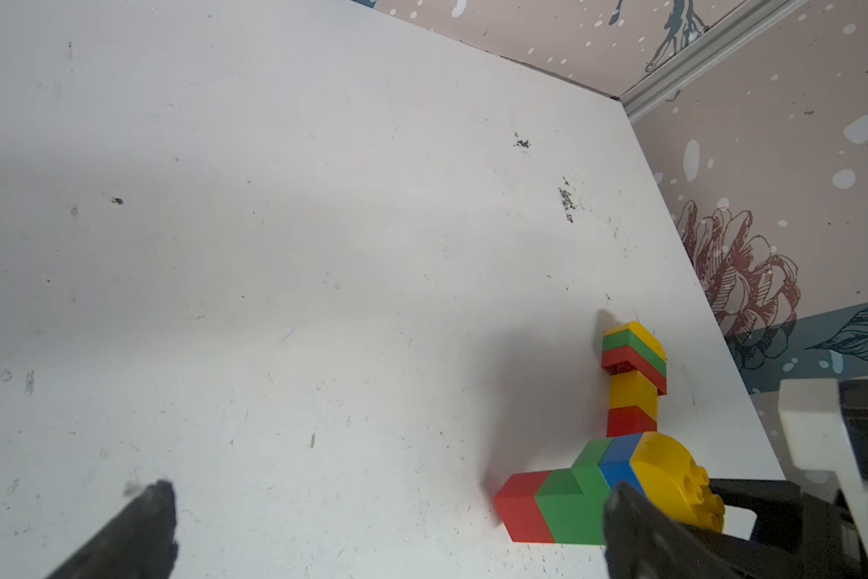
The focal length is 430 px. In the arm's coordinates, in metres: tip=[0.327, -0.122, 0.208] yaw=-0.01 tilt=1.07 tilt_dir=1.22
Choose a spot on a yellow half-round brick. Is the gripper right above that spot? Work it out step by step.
Yellow half-round brick: pixel (673, 481)
Spot straight below the gripper: (204, 511)
Gap right in the picture: about 0.214 m
Gap up in the picture: about 0.012 m
Picture right, in the arm's axes = (cos(yaw), sin(yaw)) = (cos(-0.01), sin(-0.01)) = (1.000, -0.010)
Picture up, in the arm's axes = (-sin(yaw), cos(yaw)) = (0.010, 1.000)
Move = gap right * picture right + gap up * picture up = 0.214 * (1.000, -0.010) + 0.012 * (0.010, 1.000) = (0.214, 0.010) m
Target = tip + move = (0.327, -0.122) + (0.214, 0.010) = (0.541, -0.112) m
Distance to move = sqrt(0.214^2 + 0.010^2) = 0.214 m
Lined up (within 0.02 m)? 0.214 >= 0.02, so no
